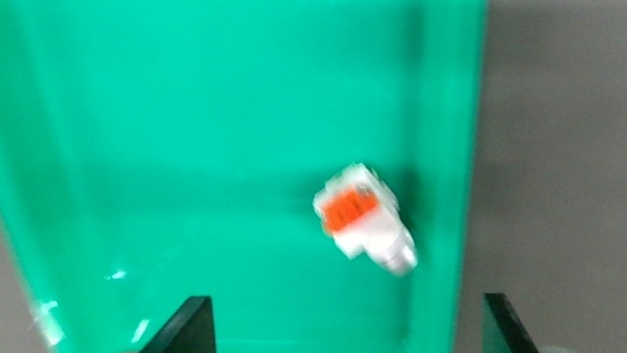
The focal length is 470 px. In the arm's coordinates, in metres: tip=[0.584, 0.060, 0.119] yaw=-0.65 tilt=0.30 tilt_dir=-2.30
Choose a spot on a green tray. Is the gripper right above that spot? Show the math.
Green tray: at (224, 29)
Going straight down, the gripper lands at: (364, 191)
Error right in the picture ≈ -0.073 m
Error up in the picture ≈ 0.086 m
Picture right, in the arm's axes = (cos(yaw), sin(yaw)) = (cos(-0.65), sin(-0.65)) = (0.796, -0.605)
Picture up, in the arm's axes = (-sin(yaw), cos(yaw)) = (0.605, 0.796)
Move = error right × picture right + error up × picture up = -0.073 × (0.796, -0.605) + 0.086 × (0.605, 0.796) = (-0.006, 0.113) m
Target = tip + move = (0.584, 0.060) + (-0.006, 0.113) = (0.578, 0.173) m
Distance to move = √((-0.006)² + 0.113²) = 0.113 m
Lined up (within 0.02 m)? 0.113 ≥ 0.02, so no
